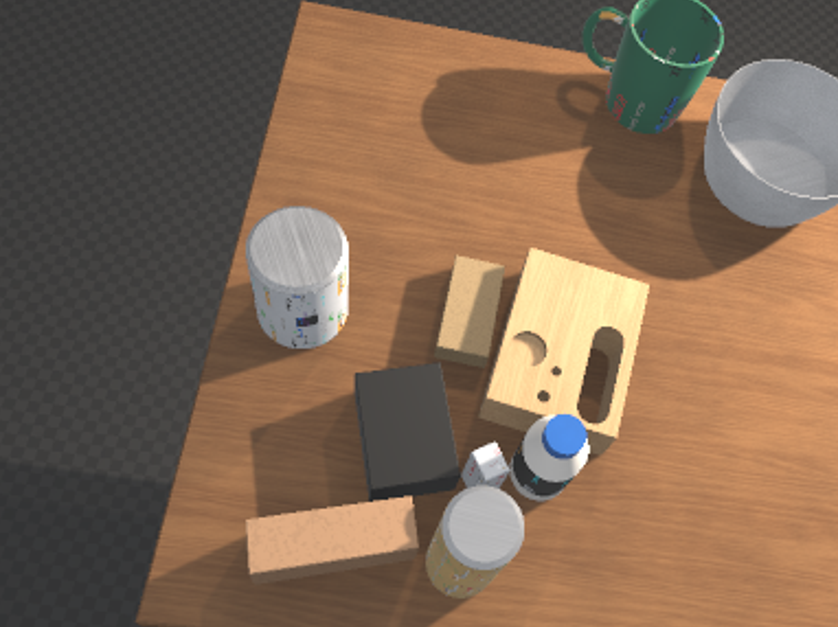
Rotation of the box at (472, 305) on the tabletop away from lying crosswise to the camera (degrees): 78
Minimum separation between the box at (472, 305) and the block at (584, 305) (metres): 0.006
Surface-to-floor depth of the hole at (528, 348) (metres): 0.007
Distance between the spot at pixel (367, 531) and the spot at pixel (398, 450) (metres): 0.064
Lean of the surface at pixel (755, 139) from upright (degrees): 90
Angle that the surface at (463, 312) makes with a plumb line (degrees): 90
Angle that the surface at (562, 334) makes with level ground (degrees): 0
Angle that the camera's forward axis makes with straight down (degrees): 25
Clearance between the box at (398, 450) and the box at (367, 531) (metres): 0.009
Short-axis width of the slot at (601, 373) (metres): 0.026
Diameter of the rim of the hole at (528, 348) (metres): 0.031
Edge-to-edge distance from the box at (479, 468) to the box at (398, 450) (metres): 0.007
